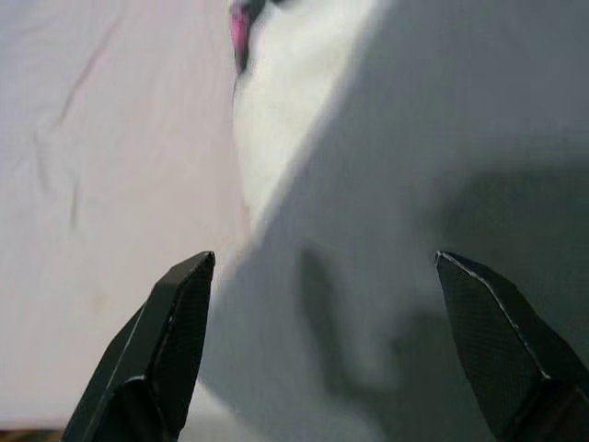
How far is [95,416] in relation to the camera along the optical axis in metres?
0.061

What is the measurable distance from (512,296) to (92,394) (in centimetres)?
8.6

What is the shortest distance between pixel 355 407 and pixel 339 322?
0.108 ft

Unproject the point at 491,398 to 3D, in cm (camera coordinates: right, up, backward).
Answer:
(4.3, -4.0, -8.2)

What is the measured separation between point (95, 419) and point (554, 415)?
0.255ft

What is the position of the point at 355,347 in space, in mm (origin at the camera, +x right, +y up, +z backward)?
(24, -53, -151)

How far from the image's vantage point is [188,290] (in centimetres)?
8.6

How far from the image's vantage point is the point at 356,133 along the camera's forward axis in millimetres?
177

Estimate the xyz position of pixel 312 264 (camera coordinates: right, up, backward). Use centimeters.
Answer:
(0.8, -2.2, -16.9)

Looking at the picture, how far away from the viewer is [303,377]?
16.3 cm

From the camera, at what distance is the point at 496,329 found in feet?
0.267

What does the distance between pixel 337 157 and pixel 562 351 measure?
12.6cm

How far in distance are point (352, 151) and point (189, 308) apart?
4.54 inches

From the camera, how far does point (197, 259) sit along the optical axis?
104 millimetres

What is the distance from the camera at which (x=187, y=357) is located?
0.271 feet

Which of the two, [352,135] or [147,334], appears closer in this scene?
[147,334]

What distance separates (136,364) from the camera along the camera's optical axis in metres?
0.068

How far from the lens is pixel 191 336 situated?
0.281 feet

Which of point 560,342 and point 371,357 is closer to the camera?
point 560,342
